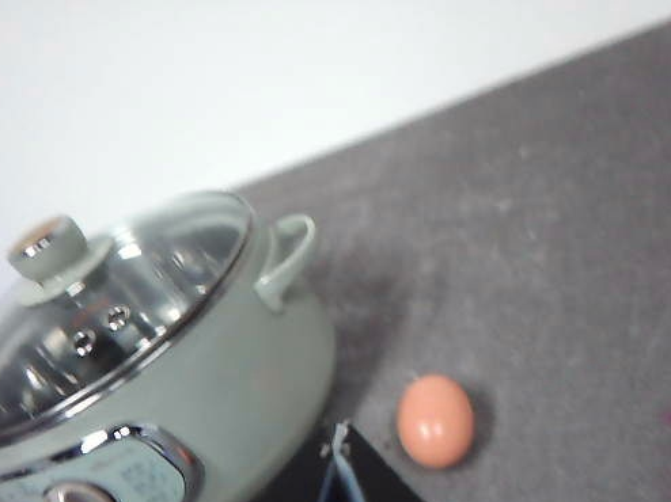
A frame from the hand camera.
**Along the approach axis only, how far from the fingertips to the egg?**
7.1 in

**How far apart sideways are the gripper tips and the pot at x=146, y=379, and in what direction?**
3.9 in left

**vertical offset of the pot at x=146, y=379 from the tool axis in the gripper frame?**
2.7 in down

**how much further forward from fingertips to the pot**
6.7 in

